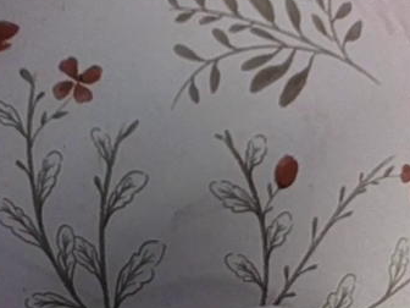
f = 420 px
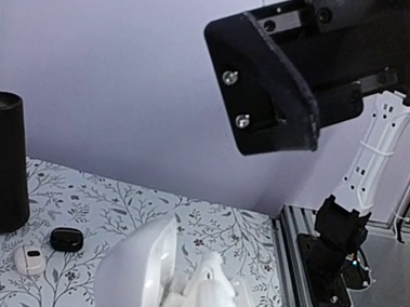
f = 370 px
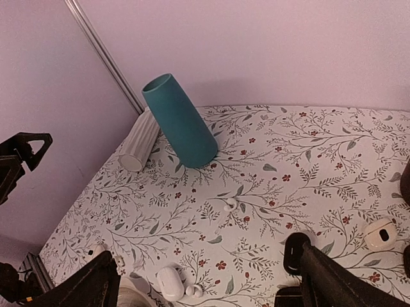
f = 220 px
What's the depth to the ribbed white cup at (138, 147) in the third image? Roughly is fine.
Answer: around 576 mm
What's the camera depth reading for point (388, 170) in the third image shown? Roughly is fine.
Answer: around 301 mm
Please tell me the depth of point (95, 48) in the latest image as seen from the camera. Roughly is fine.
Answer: around 697 mm
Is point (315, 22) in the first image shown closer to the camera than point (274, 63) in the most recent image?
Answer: yes
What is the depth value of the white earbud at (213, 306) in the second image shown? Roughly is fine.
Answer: around 76 mm
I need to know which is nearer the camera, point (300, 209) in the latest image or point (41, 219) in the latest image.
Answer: point (300, 209) in the latest image
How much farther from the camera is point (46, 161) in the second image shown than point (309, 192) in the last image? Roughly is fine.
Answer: 463 mm
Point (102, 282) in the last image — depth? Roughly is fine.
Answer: around 78 mm
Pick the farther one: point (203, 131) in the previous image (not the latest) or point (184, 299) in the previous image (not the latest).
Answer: point (203, 131) in the previous image (not the latest)
